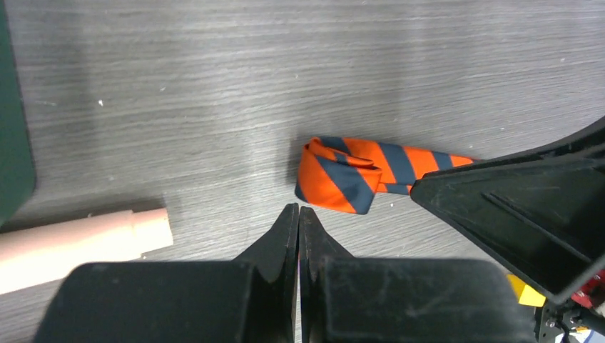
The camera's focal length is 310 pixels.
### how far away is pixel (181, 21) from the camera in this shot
19.3 cm from the camera.

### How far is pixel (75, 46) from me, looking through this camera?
It's about 17.7 cm away.

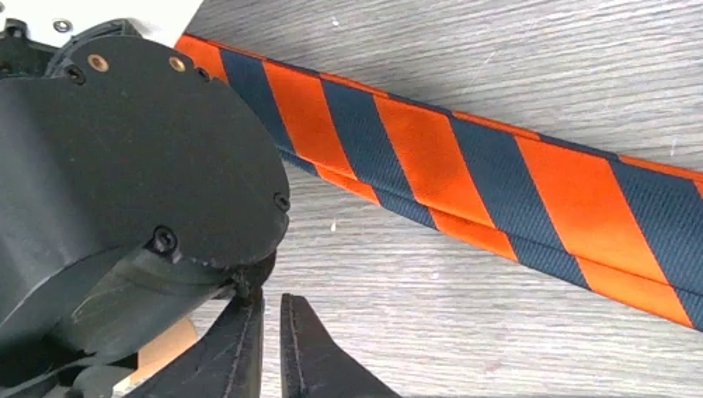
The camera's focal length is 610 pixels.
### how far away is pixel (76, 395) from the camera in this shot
14.3 cm from the camera.

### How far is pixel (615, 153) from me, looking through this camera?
It's about 21.5 cm away.

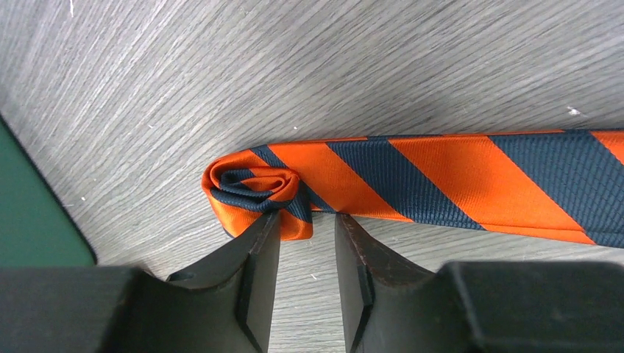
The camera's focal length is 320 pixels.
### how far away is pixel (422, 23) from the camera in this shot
10.5 cm from the camera.

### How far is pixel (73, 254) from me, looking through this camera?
It's about 27.6 cm away.

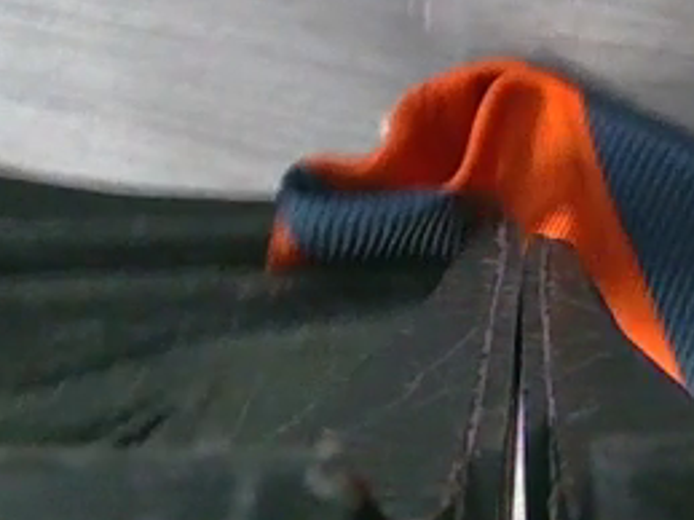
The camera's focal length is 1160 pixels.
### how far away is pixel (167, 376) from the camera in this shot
13.2 cm from the camera.

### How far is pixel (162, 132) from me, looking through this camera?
It's about 21.9 cm away.

